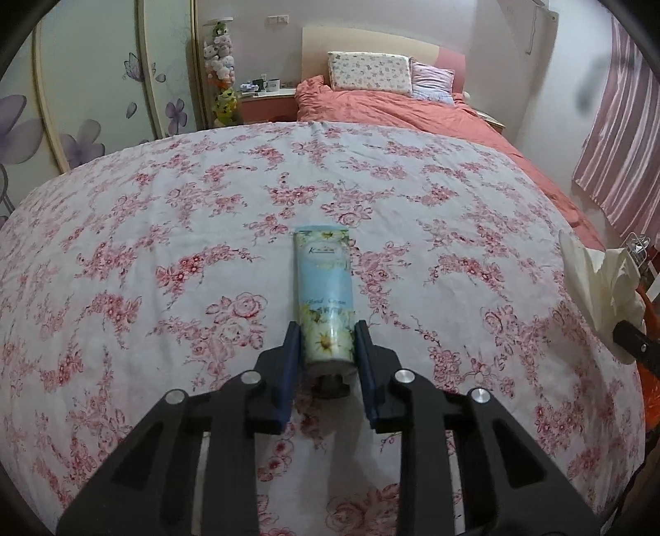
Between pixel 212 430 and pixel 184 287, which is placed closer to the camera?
pixel 212 430

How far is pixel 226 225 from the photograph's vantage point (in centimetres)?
17.9

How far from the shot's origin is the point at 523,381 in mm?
113

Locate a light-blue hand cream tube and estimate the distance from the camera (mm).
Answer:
(325, 289), 127 mm

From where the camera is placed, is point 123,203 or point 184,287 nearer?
point 184,287

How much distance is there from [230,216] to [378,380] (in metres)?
0.16

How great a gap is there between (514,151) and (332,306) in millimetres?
1736

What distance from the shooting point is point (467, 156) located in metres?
0.31

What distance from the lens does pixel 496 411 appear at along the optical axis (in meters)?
0.06

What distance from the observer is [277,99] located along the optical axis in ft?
4.93

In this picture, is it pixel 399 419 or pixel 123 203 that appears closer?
pixel 399 419

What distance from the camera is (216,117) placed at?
166.1 cm

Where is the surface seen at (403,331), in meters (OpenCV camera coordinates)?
(0.042, 0.034, 0.135)

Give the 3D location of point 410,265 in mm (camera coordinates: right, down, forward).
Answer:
(55, -3, 166)

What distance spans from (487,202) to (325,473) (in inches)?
11.13

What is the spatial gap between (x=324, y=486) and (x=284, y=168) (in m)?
0.25

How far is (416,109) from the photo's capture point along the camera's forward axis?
4.487ft

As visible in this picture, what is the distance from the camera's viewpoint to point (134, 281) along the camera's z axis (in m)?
0.14

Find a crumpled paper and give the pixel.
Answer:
(594, 280)

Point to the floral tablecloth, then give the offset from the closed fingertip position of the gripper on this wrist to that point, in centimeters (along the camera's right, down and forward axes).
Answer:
[165,248], offset (-12.2, -5.1, 3.1)
